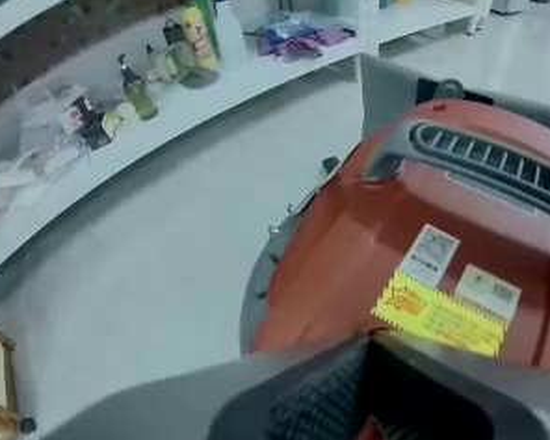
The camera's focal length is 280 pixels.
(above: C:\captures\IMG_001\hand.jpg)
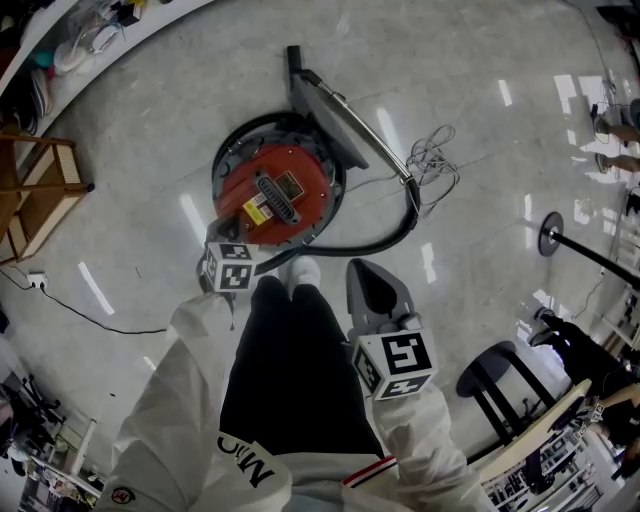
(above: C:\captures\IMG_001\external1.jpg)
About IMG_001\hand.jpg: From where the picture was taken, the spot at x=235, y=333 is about 57 centimeters away.
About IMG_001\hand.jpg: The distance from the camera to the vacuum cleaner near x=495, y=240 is 12 centimeters.
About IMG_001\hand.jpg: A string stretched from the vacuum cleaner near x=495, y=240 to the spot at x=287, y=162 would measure 73 centimeters.
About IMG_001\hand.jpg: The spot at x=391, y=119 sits 32 centimeters from the camera.
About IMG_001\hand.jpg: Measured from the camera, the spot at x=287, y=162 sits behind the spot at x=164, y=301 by 17 centimeters.
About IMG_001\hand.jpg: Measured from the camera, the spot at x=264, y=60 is 87 centimeters away.
